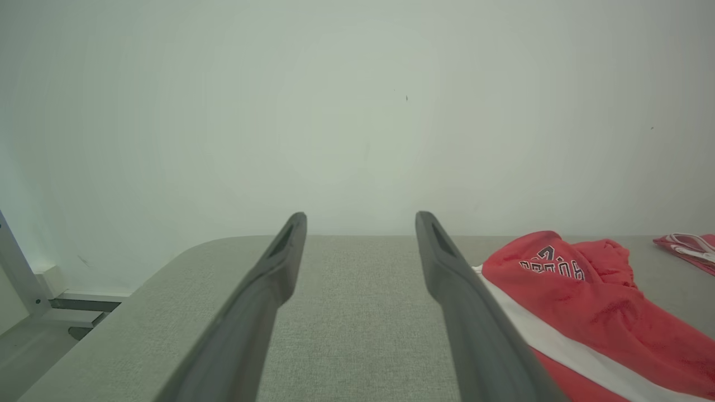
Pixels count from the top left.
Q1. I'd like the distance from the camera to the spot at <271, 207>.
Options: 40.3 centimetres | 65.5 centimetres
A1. 65.5 centimetres

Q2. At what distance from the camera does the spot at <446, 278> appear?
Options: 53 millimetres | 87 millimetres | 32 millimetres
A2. 87 millimetres

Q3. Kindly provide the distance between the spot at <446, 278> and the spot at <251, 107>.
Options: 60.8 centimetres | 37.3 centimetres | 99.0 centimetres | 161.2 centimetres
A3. 60.8 centimetres

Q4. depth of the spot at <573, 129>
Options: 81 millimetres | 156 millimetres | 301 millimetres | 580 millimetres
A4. 580 millimetres

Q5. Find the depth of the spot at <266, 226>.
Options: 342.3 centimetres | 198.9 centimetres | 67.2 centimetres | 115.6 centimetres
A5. 67.2 centimetres

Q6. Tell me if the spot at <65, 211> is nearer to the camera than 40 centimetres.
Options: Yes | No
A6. No

